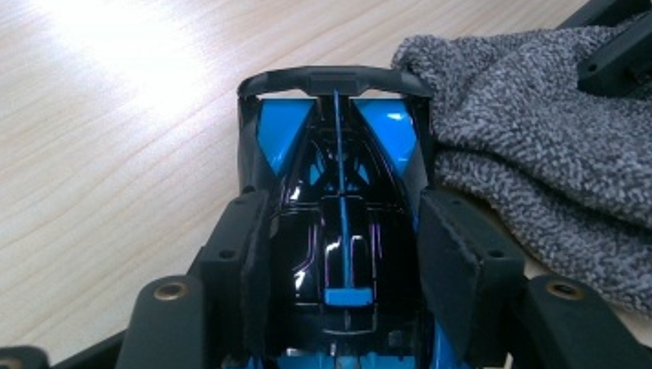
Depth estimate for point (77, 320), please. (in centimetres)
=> Around 12.3cm.
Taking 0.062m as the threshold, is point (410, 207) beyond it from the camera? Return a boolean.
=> True
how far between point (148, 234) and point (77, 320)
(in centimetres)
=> Around 3.6cm.
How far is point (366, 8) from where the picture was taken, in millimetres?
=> Around 234mm.
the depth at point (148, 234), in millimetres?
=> Around 142mm.
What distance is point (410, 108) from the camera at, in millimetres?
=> Around 130mm.
